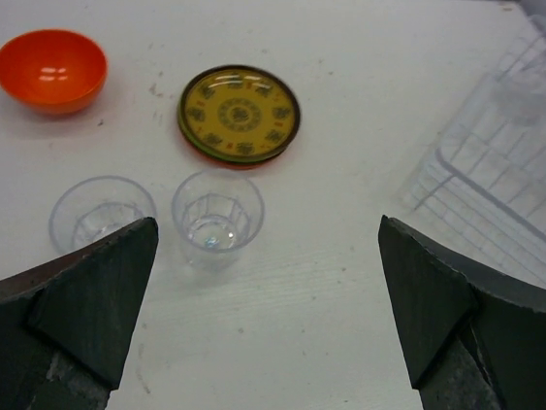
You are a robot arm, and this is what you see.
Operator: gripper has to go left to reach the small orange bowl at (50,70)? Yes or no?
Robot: Yes.
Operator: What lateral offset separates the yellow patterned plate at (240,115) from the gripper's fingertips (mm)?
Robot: Left by 48 millimeters.
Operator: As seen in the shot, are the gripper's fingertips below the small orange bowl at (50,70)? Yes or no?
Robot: Yes.
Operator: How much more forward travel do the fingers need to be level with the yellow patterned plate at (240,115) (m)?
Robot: Approximately 0.305 meters.
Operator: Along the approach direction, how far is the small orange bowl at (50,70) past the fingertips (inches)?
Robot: Approximately 12.3 inches.
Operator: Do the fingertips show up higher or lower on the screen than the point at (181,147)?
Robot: Lower.
